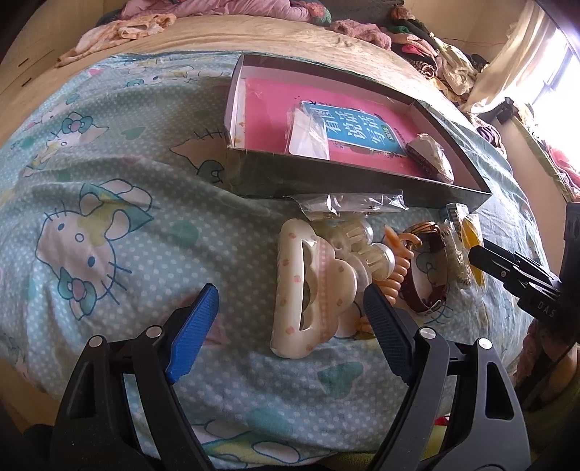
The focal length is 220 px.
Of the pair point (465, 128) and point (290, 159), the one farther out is point (465, 128).
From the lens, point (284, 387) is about 9.9 centimeters away.
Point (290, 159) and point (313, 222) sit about 4.1 centimeters from each other.
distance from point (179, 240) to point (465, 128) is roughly 70.6 centimeters
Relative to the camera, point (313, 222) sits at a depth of 13.7 centimeters.
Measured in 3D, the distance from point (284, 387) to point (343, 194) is 11.2 centimeters.
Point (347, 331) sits 12.3 centimeters from the camera.
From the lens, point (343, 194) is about 12.2 centimeters away.
